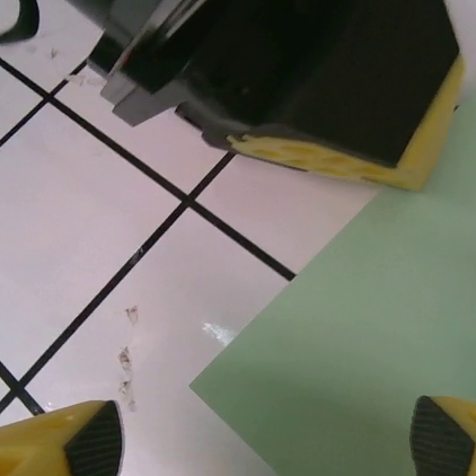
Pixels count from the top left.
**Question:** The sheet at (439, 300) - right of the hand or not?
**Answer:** Yes

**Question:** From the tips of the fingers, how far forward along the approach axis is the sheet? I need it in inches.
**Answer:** 2.7 inches

